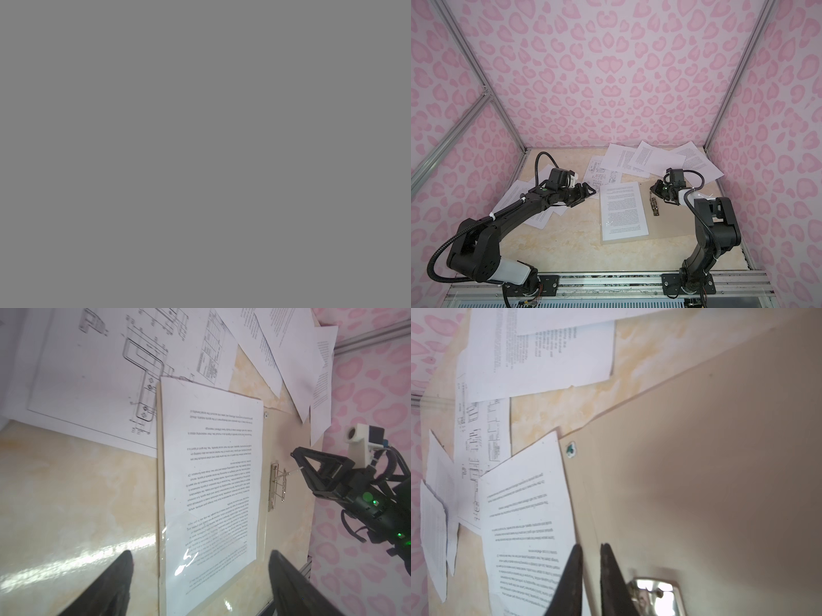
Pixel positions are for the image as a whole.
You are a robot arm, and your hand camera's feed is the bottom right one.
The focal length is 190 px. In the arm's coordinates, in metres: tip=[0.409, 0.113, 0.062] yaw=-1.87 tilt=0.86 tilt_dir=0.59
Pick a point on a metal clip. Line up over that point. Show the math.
Metal clip: pixel (655, 595)
Where the gripper would land: (634, 526)
Offset right in the image ≈ 0.013 m
Offset up in the image ≈ -0.037 m
Image right, in the arm's axes = (cos(yaw), sin(yaw)) = (cos(-1.87), sin(-1.87)) = (-0.295, -0.956)
Image up, in the arm's axes = (-sin(yaw), cos(yaw)) = (0.956, -0.295)
Move = offset right × image right + offset up × image up = 0.013 × (-0.295, -0.956) + (-0.037) × (0.956, -0.295) = (-0.039, -0.002) m
Goal = tip + move = (0.409, 0.113) + (-0.039, -0.002) = (0.370, 0.111) m
Length of the move = √((-0.039)² + (-0.002)²) = 0.039 m
Lined up before moving (within 0.02 m)? 0.039 ≥ 0.02, so no
